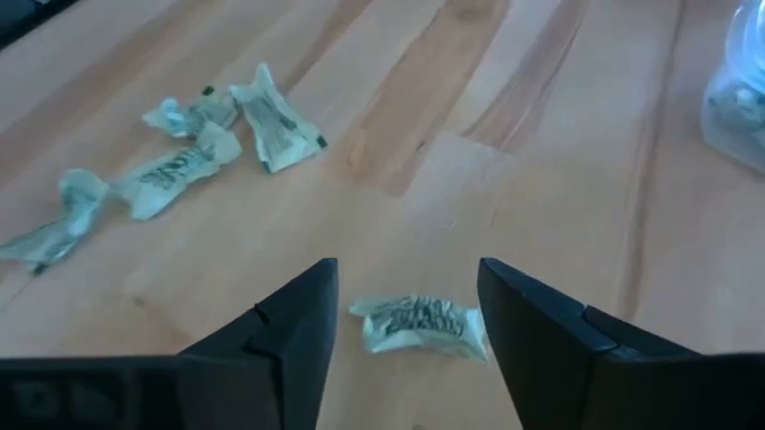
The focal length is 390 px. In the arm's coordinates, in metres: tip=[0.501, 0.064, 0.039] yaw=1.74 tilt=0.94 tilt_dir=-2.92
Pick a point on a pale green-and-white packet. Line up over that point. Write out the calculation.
Pale green-and-white packet: at (415, 320)
Where the gripper would land: (415, 322)
Error right in the picture: about 0.000 m
Error up in the picture: about 0.000 m
Picture right, in the arm's axes = (cos(yaw), sin(yaw)) = (cos(1.74), sin(1.74)) = (-0.168, 0.986)
Picture up, in the arm's axes = (-sin(yaw), cos(yaw)) = (-0.986, -0.168)
Move = error right * picture right + error up * picture up = 0.000 * (-0.168, 0.986) + 0.000 * (-0.986, -0.168) = (0.000, 0.000) m
Target = tip + move = (0.501, 0.064) + (0.000, 0.000) = (0.501, 0.064) m
Length of the move = sqrt(0.000^2 + 0.000^2) = 0.000 m
Already lined up (within 0.02 m)? 0.000 < 0.02, so yes
